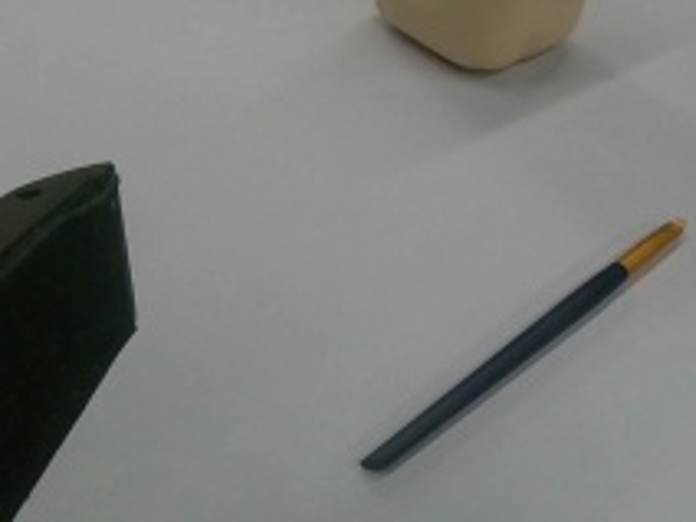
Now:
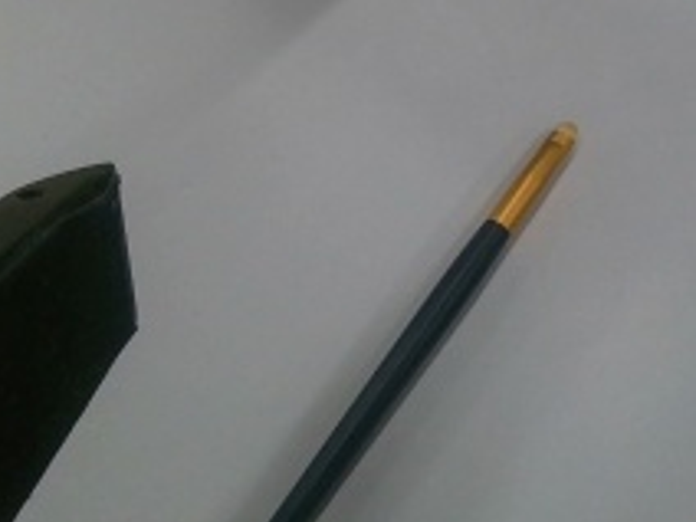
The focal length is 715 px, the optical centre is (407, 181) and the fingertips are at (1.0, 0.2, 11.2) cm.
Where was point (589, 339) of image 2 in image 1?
[679, 360]
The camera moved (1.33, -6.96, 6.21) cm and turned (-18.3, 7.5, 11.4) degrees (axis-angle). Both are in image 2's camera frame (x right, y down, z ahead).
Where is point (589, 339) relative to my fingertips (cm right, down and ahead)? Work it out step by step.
Match in image 1: (679, 360)
Lens distortion: small
Without the rotation = (679, 360) rotated by (18.3, -7.5, -11.4) degrees = (579, 82)
Shift in y = 82 - 339 = -257 px
Pixels from centre = 82 - 181 = -99 px
Depth = (focal length * move down - pixels from centre * move ahead) / shift = (715 * (-6.96) - (-99) * 6.21) / (-257) = (-4976.4 - (-614.79)) / (-257) = -4361.61 / (-257) = 17.0 cm
Right of the camera = (x - centre x) * depth / focal length = (589 - 407) * 17.0 / 715 = 4.3 cm
Down from the camera = (y - centre y) * depth / focal length = (339 - 181) * 17.0 / 715 = 3.8 cm
From the fingertips = (right, down, depth) - fingertips = (4.3, 3.8, 17.0) - (1.0, 0.2, 11.2) = (3.3, 3.6, 5.8) cm
Between the fingers? no
